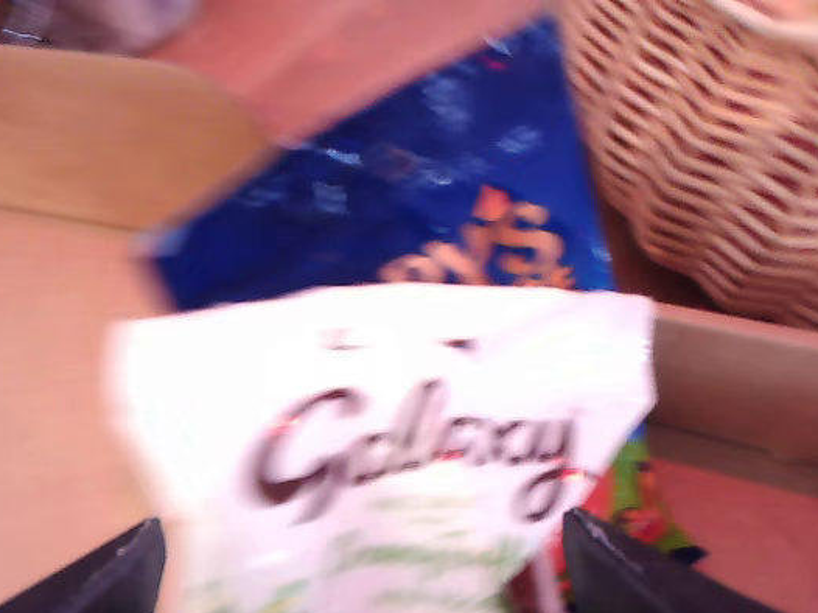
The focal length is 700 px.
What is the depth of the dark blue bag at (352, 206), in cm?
14.8
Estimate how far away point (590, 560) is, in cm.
11.9
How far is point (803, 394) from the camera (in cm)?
18.2
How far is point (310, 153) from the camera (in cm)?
14.6
